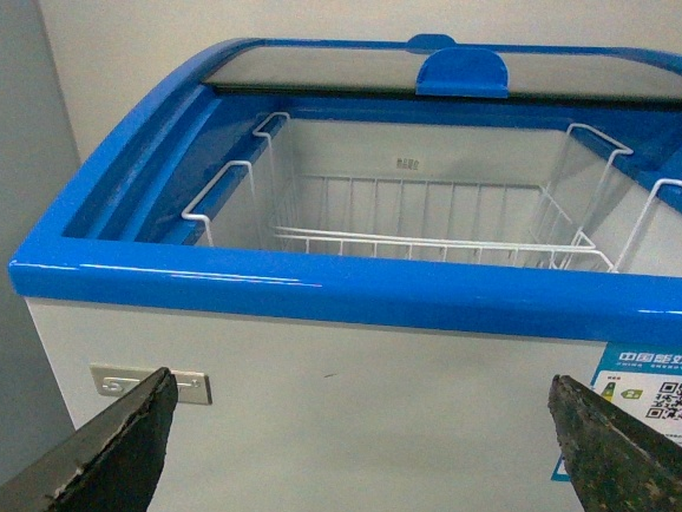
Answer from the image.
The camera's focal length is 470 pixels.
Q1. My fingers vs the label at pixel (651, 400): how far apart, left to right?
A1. right 163 mm

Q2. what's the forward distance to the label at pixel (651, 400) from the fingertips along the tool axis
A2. 103 mm

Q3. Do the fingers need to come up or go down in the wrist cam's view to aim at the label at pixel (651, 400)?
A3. down

